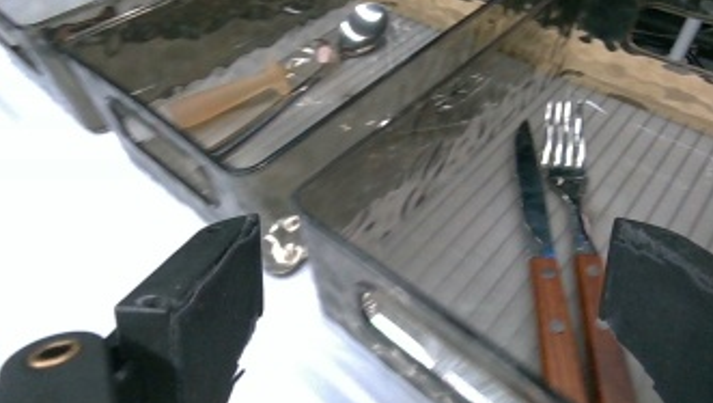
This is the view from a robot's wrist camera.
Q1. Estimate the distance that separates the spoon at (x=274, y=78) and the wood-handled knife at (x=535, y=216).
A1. approx 19.7 cm

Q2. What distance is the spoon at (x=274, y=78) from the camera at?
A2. Estimated at 32.7 cm.

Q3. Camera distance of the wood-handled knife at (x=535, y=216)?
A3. 23.7 cm.

